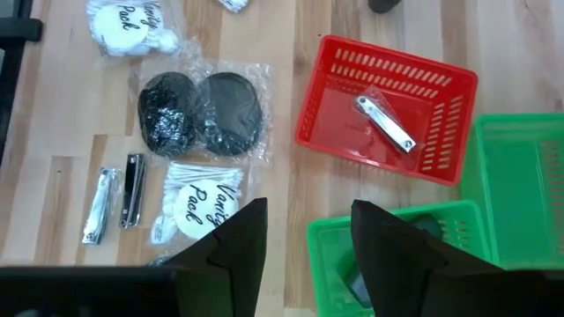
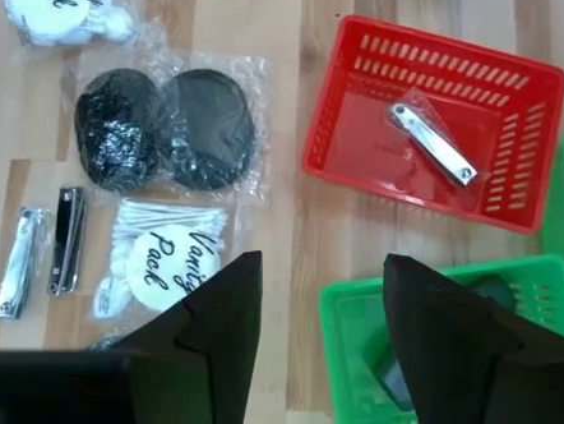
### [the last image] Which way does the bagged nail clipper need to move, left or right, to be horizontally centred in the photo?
left

